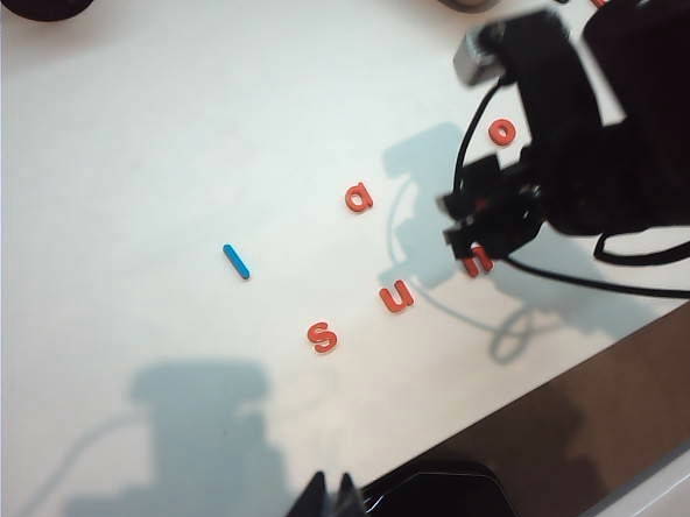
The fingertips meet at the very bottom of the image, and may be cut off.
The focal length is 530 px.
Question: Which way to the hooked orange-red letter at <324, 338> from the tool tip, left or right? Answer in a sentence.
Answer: For alignment with the hooked orange-red letter at <324, 338>, the direction of travel is left.

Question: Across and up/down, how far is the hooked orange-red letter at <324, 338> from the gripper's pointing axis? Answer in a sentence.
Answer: Aligning the claw with the hooked orange-red letter at <324, 338> in the end effector's frame takes 40 mm to the left and 165 mm down.

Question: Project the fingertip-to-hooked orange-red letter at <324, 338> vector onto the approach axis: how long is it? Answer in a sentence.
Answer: Ignoring sideways offset, the hooked orange-red letter at <324, 338> is ahead of the fingertips along the approach axis by 281 mm.

